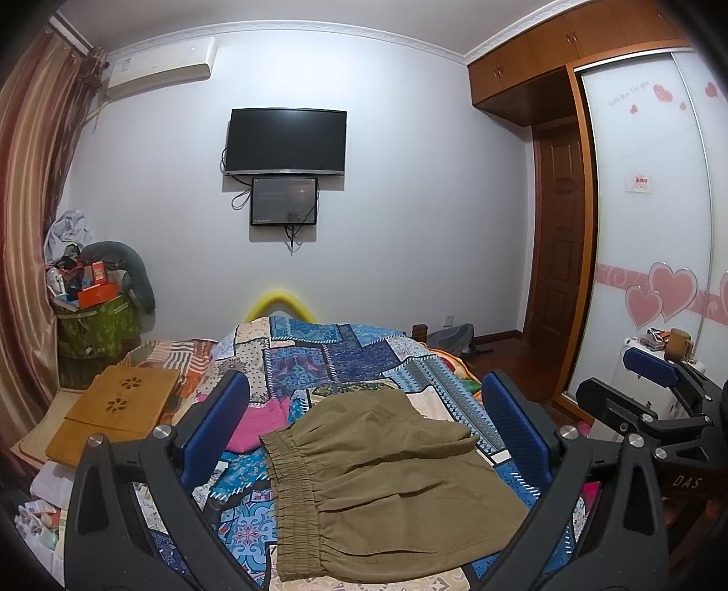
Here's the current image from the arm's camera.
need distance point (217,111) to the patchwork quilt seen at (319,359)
Roughly 1645 mm

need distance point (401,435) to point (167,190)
Roughly 1805 mm

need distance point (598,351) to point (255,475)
Roughly 1571 mm

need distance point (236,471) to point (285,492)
Roughly 184 mm

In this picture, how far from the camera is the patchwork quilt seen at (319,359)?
Roughly 876 mm

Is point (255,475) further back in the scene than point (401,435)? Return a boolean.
False

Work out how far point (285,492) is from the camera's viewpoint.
Roughly 307 mm

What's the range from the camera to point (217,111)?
Roughly 1319 mm

